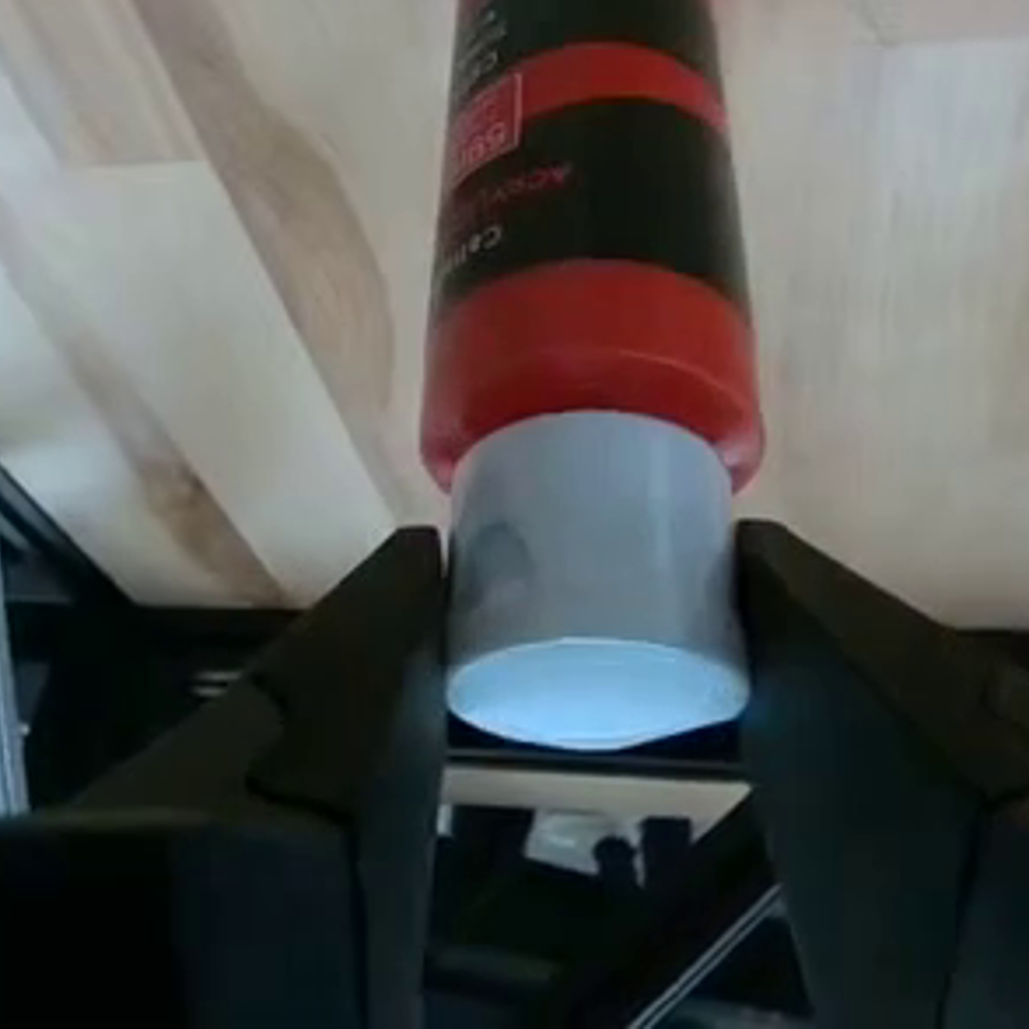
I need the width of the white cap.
2.3 centimetres
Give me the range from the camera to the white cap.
9.0 centimetres
